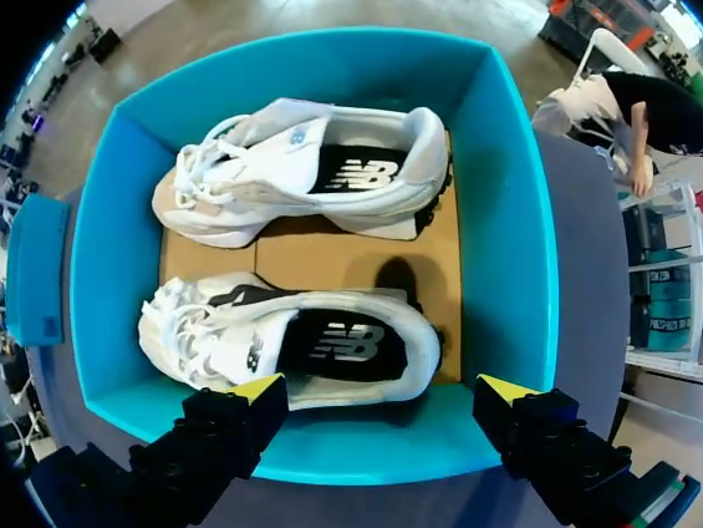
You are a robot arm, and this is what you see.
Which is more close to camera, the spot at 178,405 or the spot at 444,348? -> The spot at 178,405.
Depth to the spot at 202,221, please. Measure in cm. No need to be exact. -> 20 centimeters.
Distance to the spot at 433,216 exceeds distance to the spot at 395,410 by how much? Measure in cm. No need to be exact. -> 6 centimeters.
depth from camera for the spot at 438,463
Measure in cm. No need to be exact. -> 11 centimeters.
